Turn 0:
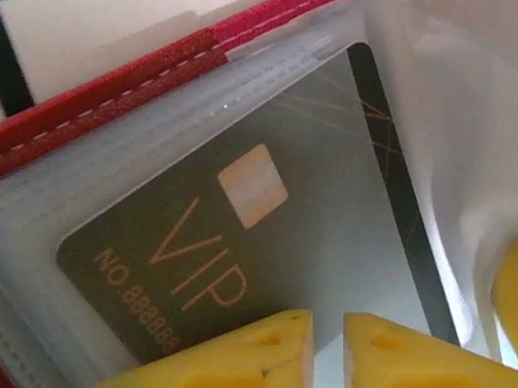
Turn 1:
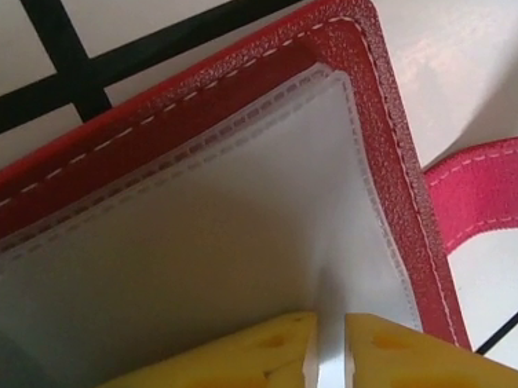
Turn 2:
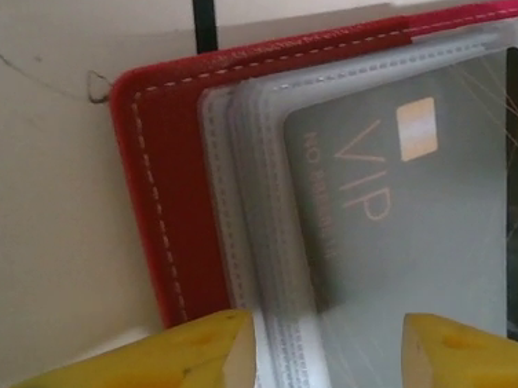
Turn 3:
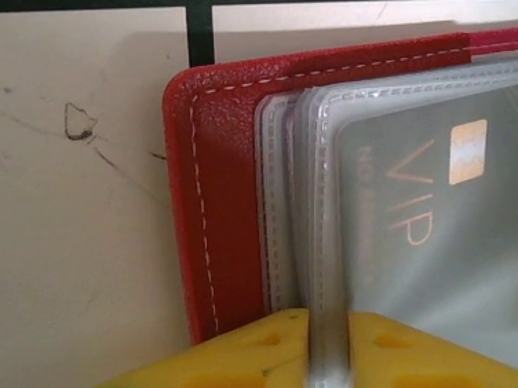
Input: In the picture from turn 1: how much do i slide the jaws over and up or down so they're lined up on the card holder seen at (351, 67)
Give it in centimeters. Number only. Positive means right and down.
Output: 0.3, -4.5
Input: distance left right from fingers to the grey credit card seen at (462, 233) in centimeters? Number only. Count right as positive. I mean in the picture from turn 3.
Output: 2.5
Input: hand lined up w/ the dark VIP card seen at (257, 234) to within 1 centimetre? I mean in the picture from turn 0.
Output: No
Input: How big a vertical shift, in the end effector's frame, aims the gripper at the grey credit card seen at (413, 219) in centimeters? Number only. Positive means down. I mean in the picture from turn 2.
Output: -1.0
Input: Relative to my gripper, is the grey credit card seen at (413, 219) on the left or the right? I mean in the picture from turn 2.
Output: right
